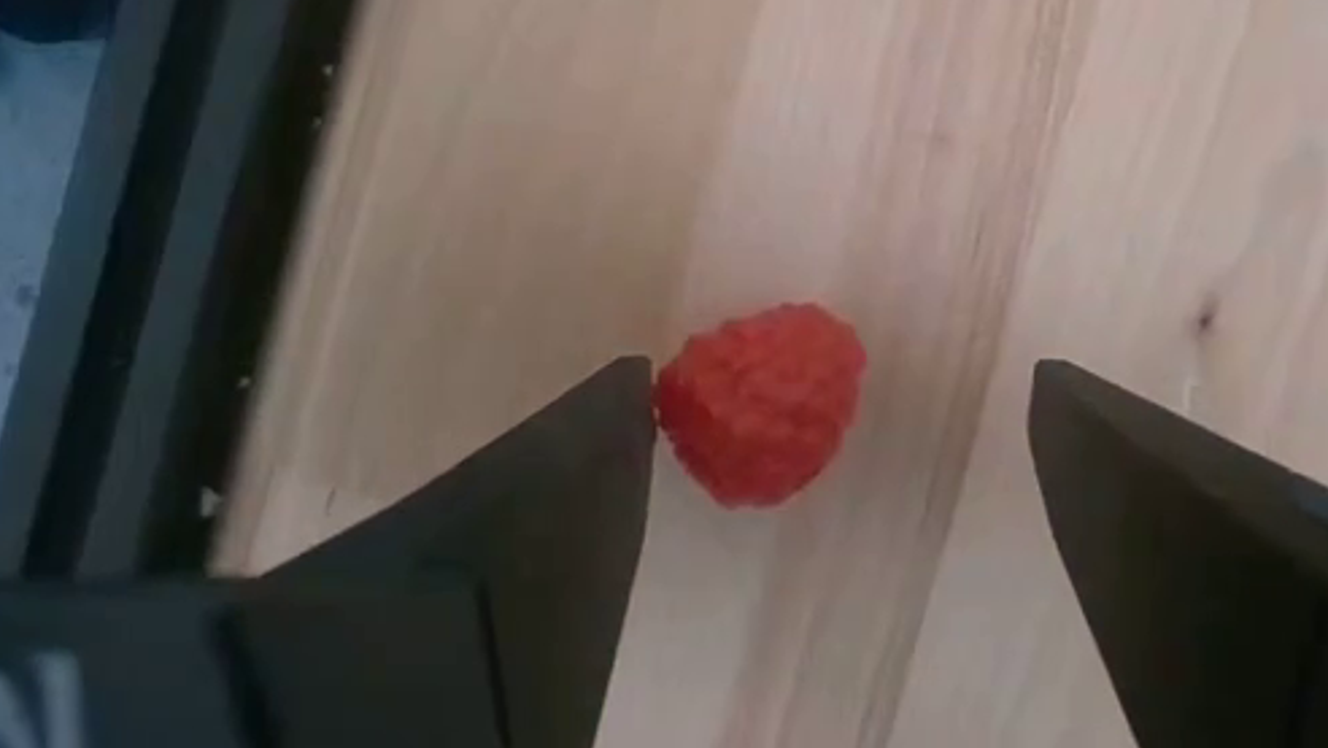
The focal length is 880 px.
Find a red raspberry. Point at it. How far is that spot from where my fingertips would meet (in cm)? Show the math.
Where the fingertips would meet: at (861, 409), depth ≈ 10.9 cm
Red raspberry: at (762, 401), depth ≈ 10.8 cm
Ahead = object depth - fingertip depth = 10.8 - 10.9 = -0.1 cm
Right of the fingertips ≈ -1.2 cm
Down from the fingertips ≈ -0.1 cm
Straight-line distance = √(ahead² + right² + down²) = √((-0.1)² + (-1.2)² + (-0.1)²) = 1.2 cm
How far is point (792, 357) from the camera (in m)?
0.11
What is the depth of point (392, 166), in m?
0.12
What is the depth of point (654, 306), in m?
0.12
